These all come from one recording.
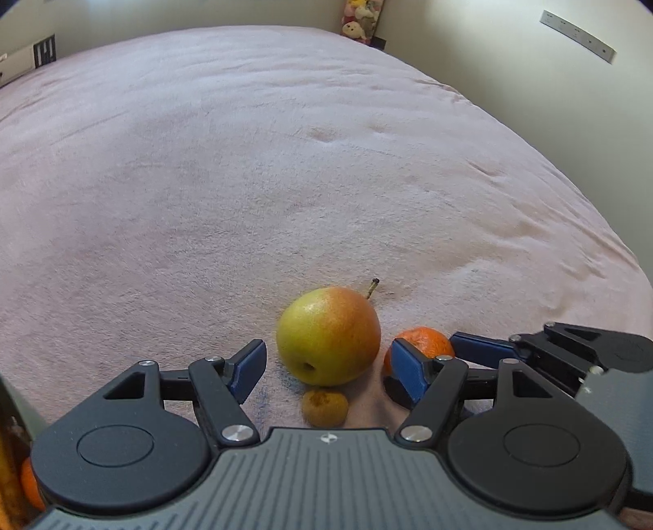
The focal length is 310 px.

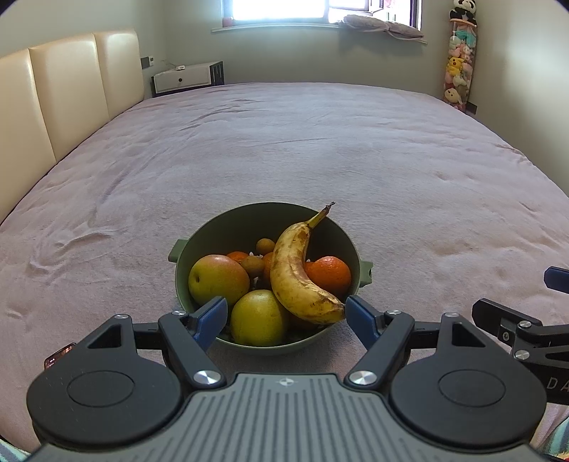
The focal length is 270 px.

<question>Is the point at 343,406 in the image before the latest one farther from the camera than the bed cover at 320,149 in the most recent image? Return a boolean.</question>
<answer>false</answer>
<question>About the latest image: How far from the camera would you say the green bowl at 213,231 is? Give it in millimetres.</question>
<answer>324 mm</answer>
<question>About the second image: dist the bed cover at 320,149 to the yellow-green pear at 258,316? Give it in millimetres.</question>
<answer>503 mm</answer>
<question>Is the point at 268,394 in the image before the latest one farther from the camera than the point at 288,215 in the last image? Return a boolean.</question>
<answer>false</answer>
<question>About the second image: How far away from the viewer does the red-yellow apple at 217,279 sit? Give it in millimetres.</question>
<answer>260 mm</answer>
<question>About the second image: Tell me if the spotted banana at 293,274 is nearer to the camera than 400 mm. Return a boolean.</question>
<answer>true</answer>
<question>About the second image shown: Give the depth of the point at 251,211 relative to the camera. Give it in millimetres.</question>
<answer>341 mm</answer>
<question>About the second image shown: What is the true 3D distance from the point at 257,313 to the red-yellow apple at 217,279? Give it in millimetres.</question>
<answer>53 mm</answer>
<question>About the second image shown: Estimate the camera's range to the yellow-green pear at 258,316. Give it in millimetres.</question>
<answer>249 mm</answer>
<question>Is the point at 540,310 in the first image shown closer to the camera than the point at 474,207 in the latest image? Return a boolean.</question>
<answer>true</answer>
